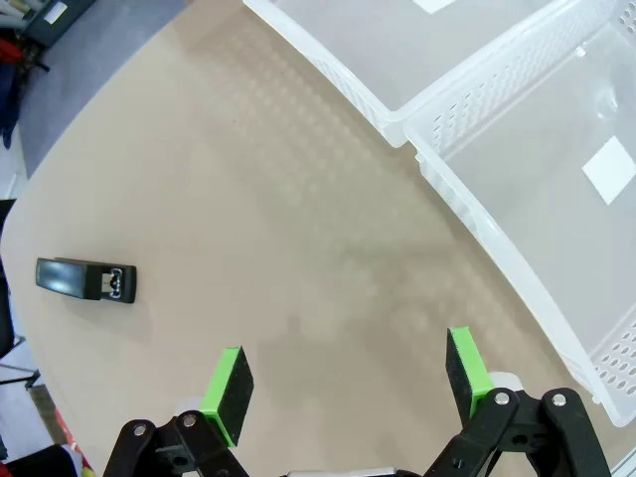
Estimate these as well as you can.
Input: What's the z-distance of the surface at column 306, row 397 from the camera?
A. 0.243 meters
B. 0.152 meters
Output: A. 0.243 meters
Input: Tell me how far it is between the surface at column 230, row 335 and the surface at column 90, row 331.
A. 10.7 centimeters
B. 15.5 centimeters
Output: B. 15.5 centimeters
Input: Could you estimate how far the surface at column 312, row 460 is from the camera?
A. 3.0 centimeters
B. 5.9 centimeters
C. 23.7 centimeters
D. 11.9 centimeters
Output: C. 23.7 centimeters
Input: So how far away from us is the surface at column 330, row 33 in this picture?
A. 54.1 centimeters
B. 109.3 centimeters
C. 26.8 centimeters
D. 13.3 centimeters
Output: C. 26.8 centimeters
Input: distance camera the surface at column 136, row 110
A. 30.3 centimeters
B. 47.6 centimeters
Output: A. 30.3 centimeters
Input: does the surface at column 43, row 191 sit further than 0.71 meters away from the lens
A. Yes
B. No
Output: B. No
